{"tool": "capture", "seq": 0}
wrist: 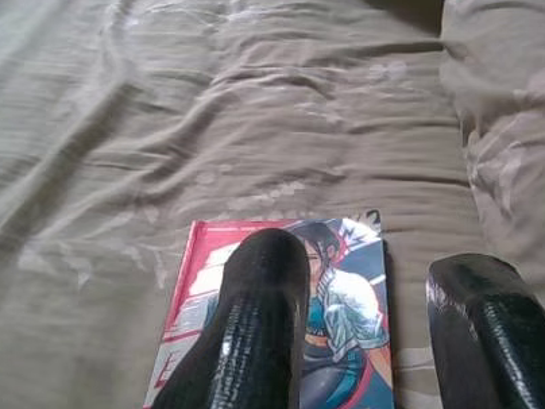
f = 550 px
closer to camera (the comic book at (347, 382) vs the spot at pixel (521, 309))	the spot at pixel (521, 309)
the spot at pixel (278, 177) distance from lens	0.468 meters
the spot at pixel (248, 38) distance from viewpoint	0.638 meters
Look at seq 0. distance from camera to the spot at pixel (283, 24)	0.651 meters
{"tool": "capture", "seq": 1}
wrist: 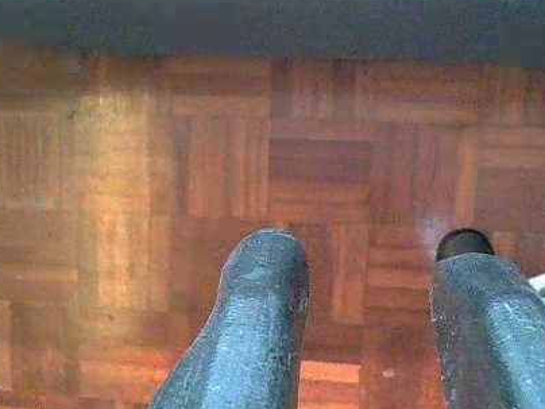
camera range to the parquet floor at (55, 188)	0.746 meters
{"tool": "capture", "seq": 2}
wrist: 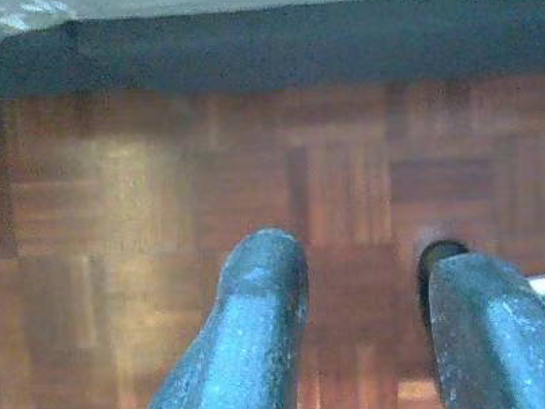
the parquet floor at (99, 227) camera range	0.767 meters
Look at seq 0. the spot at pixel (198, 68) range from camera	0.599 meters
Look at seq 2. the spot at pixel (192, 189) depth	0.735 meters
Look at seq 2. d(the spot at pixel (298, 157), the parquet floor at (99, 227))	0.292 meters
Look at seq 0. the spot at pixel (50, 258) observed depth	0.420 meters
